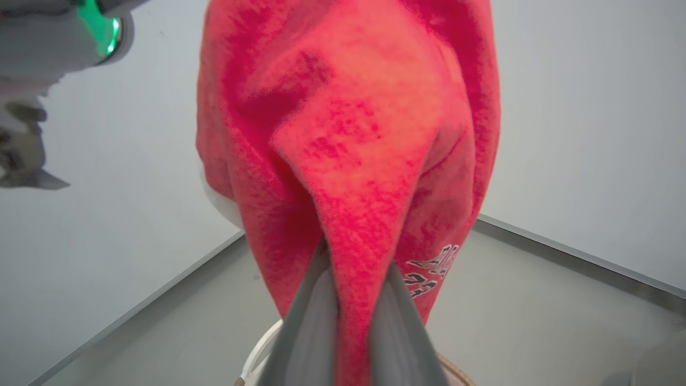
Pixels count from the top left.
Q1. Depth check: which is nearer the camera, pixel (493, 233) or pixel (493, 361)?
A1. pixel (493, 361)

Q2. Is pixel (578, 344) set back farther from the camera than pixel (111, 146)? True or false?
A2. true

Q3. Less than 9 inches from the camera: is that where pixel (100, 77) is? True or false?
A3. false

